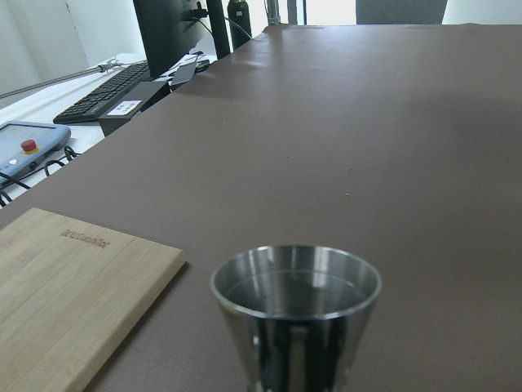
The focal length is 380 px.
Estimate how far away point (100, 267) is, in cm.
38.9
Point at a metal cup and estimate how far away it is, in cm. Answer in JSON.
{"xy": [296, 304], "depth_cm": 12.5}
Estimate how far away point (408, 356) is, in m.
0.296
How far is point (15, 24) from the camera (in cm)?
206.2
